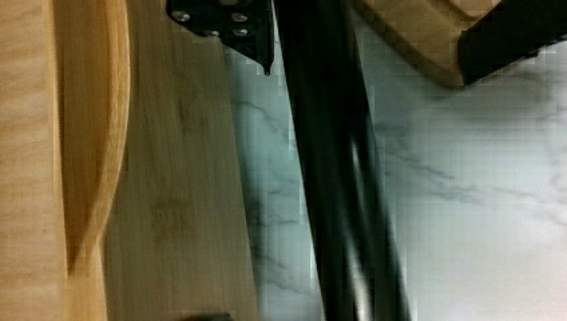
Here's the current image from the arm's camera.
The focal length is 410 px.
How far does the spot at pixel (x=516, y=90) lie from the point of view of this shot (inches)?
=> 7.3 inches.
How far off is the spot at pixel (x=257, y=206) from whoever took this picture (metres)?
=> 0.207 metres.
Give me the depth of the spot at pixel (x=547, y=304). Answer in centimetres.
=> 17.1 centimetres.
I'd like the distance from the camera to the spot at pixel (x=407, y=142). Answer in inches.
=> 7.6 inches.
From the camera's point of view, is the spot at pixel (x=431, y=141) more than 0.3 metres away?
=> Nope.
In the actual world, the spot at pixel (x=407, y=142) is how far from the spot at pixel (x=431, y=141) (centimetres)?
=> 1.1 centimetres.
